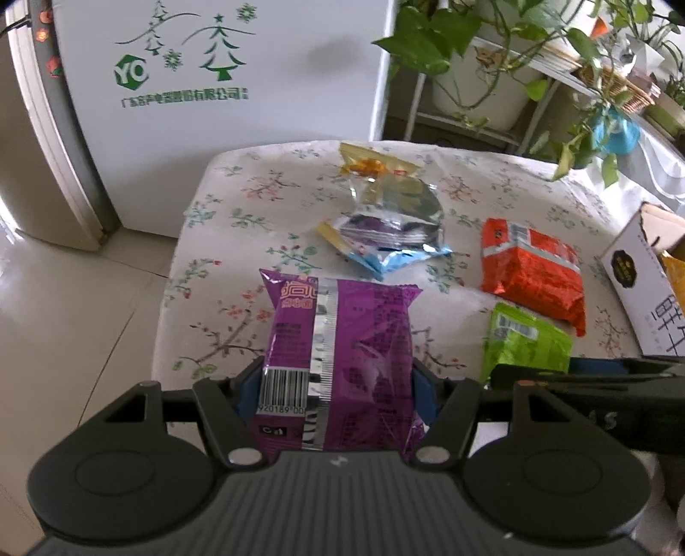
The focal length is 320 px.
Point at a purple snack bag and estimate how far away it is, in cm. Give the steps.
Position in the image: (336, 379)
Edges: (264, 364), (410, 374)
Size in pixels = sqrt((410 - 264)^2 + (374 - 364)^2) = 146 px
Physical size ≈ 6.0 cm
Distance from the camera = focal length * physical size / size in pixels = 320 * 6.0 / 146 = 13.2 cm
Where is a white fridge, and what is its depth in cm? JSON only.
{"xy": [172, 84], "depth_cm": 31.3}
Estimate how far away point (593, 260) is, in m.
0.27
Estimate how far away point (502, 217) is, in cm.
29.4
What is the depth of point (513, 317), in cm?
19.8
